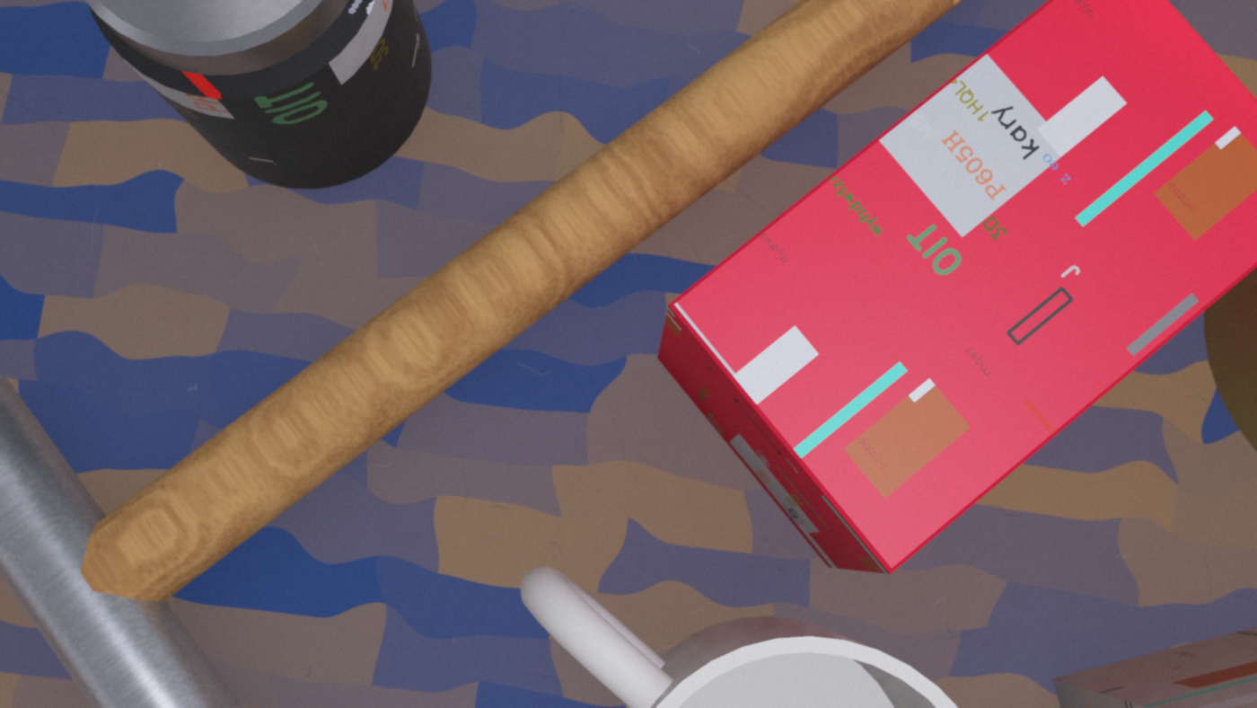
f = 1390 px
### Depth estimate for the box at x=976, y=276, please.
The camera is separated from the box at x=976, y=276 by 0.275 meters.

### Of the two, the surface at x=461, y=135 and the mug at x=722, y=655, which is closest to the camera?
The nearer to the camera, of the surface at x=461, y=135 and the mug at x=722, y=655, is the mug at x=722, y=655.

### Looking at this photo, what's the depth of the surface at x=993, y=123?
The z-distance from the camera to the surface at x=993, y=123 is 0.279 meters.

